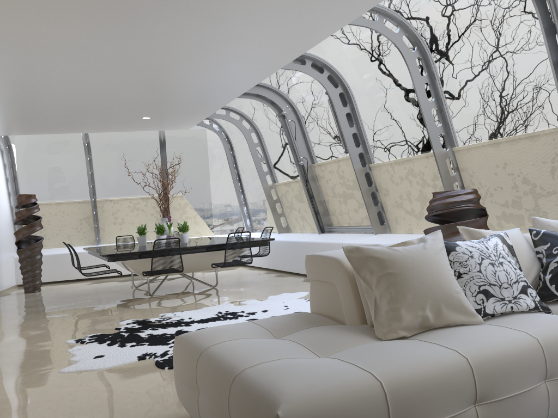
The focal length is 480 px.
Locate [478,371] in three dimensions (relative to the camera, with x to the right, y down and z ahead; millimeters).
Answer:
(838, 684, 2033)

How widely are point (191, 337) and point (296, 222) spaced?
268 inches

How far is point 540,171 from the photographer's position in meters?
4.70

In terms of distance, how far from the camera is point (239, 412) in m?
1.88

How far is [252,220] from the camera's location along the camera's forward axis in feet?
37.5

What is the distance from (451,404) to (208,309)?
429 cm

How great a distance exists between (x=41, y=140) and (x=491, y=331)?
9.83 meters

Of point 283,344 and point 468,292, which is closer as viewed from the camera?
point 283,344

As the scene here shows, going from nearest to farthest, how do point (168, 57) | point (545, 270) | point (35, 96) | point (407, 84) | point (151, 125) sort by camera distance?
point (545, 270), point (168, 57), point (407, 84), point (35, 96), point (151, 125)

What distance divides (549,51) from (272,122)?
547cm

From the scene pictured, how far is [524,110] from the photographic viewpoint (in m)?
4.70

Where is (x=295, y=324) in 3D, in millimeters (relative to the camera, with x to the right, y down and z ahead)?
(92, 662, 2776)

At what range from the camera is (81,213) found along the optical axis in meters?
10.5

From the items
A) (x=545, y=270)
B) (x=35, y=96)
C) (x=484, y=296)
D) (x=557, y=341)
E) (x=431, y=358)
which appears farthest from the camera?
(x=35, y=96)

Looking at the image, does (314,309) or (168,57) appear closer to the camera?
(314,309)

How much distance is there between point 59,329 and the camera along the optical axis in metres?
5.44

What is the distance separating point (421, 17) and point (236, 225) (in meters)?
7.26

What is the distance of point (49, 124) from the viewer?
26.7 ft

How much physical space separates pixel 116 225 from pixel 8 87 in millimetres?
5194

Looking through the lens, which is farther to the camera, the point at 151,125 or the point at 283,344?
the point at 151,125

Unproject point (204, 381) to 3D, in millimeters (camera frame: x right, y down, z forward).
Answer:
(-352, 818, 2286)

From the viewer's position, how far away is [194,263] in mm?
7305

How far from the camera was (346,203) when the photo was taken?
7725 mm
